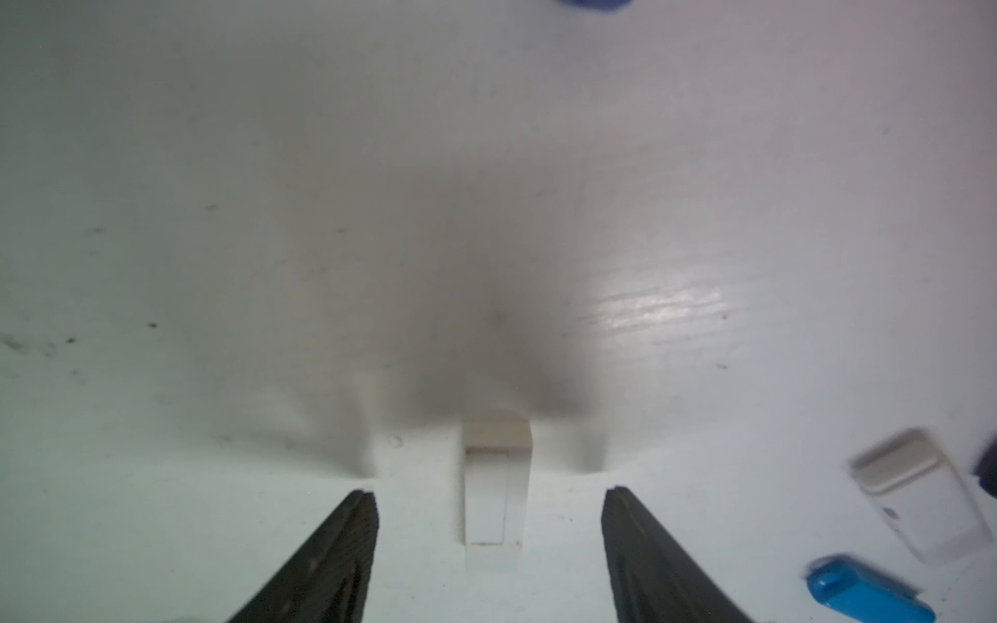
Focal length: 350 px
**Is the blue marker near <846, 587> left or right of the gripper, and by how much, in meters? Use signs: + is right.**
0.121

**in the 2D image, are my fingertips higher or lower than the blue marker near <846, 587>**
higher

